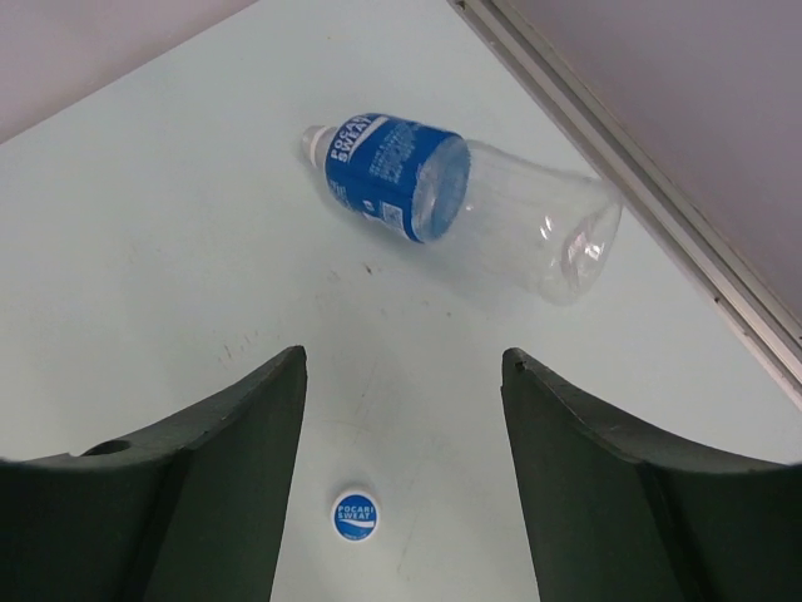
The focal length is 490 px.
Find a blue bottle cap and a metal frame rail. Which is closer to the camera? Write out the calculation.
Blue bottle cap: at (355, 517), depth: about 27.5 cm
Metal frame rail: at (652, 188), depth: about 36.3 cm
Comparison: 27.5 < 36.3
Closer: blue bottle cap
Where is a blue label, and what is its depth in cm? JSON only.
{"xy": [451, 201], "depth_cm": 28.4}
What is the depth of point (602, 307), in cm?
31.6
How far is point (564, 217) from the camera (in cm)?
33.1
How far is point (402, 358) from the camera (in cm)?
31.1
